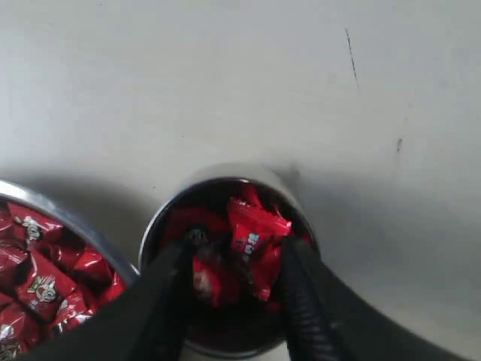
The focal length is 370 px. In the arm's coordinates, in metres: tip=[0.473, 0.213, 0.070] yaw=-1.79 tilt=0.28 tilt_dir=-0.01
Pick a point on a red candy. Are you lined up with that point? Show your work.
Red candy: at (47, 286)
Spot straight below the gripper: (241, 233)
Gap right in the image ~ -0.099 m
Gap up in the image ~ -0.037 m
Image right, in the arm's axes = (cos(yaw), sin(yaw)) = (cos(-1.79), sin(-1.79)) = (-0.217, -0.976)
Image up, in the arm's axes = (-sin(yaw), cos(yaw)) = (0.976, -0.217)
Move = gap right * image right + gap up * image up = -0.099 * (-0.217, -0.976) + (-0.037) * (0.976, -0.217) = (-0.015, 0.105) m
New position = tip + move = (0.473, 0.213) + (-0.015, 0.105) = (0.458, 0.318) m
Distance to move = sqrt((-0.015)**2 + 0.105**2) = 0.106 m
Lined up (within 0.02 m)? 0.106 >= 0.02, so no
